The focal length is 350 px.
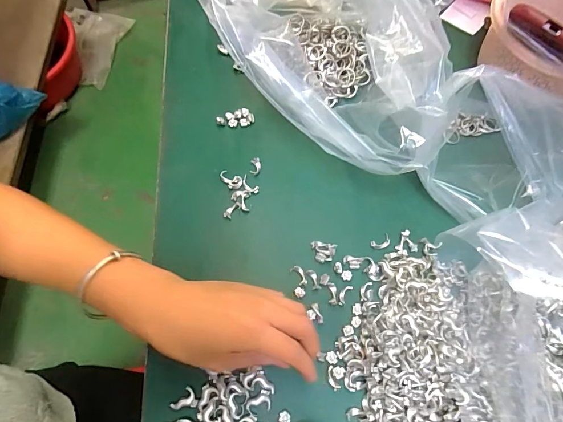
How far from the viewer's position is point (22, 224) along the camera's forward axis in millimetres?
275

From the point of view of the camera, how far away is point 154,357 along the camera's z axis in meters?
0.29

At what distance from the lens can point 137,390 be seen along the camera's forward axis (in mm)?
446

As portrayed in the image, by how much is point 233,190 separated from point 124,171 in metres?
1.10

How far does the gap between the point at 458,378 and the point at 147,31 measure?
5.018 ft

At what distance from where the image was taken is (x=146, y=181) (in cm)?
133.9

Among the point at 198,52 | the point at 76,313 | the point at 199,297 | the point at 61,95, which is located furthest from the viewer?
the point at 61,95

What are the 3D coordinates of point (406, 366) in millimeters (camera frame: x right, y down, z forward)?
(103, 127, 290)

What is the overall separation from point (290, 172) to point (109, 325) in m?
0.96

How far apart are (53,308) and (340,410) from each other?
1.06m

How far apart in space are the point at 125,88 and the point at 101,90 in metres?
0.09

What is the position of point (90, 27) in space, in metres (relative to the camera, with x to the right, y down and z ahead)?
(-0.756, -0.728, 1.403)

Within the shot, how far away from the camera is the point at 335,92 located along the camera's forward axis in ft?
1.34

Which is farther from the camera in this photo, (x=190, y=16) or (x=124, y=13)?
(x=124, y=13)

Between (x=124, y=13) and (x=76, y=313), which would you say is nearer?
(x=76, y=313)

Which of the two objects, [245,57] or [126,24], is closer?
[245,57]

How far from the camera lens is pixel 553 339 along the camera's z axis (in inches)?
11.20

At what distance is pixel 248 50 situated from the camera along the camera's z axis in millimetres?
279

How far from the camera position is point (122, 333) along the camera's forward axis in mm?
1085

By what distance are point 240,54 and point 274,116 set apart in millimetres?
121

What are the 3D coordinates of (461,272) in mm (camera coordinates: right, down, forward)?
(171, 58, 339)

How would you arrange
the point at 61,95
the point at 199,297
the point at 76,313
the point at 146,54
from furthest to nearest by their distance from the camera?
the point at 146,54 > the point at 61,95 > the point at 76,313 > the point at 199,297

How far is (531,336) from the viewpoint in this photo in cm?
28.8
